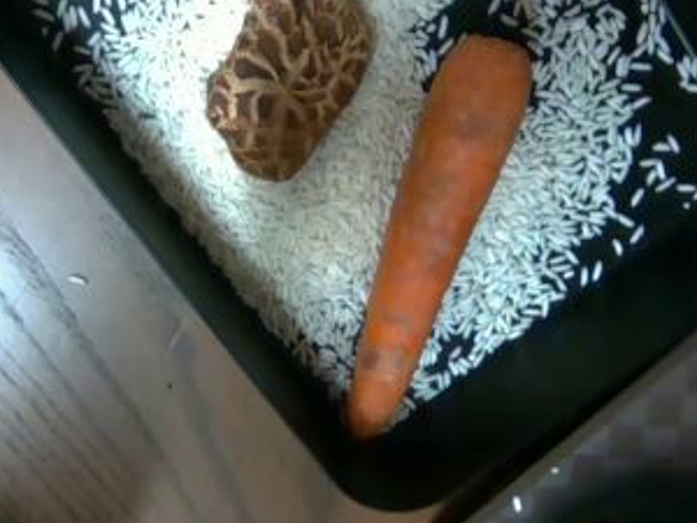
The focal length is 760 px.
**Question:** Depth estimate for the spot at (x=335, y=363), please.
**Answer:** Approximately 26.3 centimeters.

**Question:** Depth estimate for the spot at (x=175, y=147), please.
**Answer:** Approximately 24.0 centimeters.

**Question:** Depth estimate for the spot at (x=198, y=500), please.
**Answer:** Approximately 26.8 centimeters.

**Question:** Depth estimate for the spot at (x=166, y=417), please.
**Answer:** Approximately 26.0 centimeters.

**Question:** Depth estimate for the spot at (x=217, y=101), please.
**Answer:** Approximately 22.5 centimeters.

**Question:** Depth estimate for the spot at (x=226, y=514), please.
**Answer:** Approximately 27.2 centimeters.

